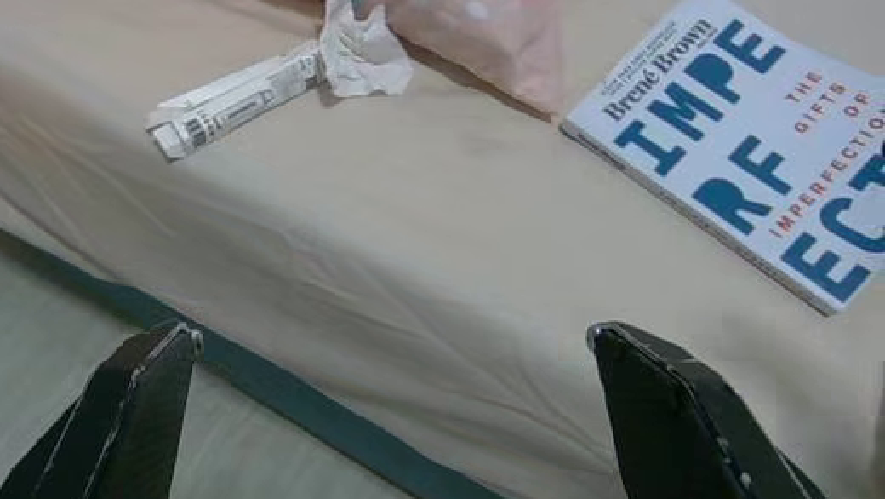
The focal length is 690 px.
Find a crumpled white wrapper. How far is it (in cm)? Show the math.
Location: (366, 58)
Endpoints: (320, 41), (399, 41)
Span in the image = 399 - 320 = 79 px
Actual span ≈ 5.6 cm
Distance from the camera = focal length · actual span / span in the image = 690 · 5.6 / 79 = 48.9 cm
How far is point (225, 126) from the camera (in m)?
0.458
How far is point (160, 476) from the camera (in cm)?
9.5
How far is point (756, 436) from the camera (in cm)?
7.8
